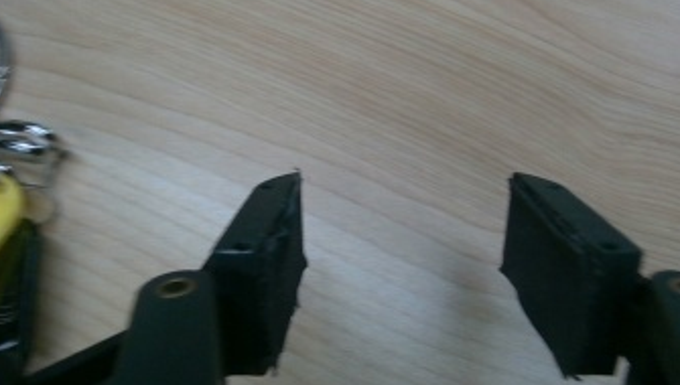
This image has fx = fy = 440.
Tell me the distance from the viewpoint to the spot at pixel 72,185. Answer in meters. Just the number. 0.142
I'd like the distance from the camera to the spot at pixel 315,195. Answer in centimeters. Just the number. 13.8
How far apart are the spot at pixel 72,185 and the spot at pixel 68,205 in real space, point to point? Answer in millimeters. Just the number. 7
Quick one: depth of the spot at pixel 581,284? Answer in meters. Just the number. 0.068
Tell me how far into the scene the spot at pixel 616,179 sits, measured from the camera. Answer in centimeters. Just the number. 13.6
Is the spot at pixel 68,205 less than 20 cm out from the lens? yes
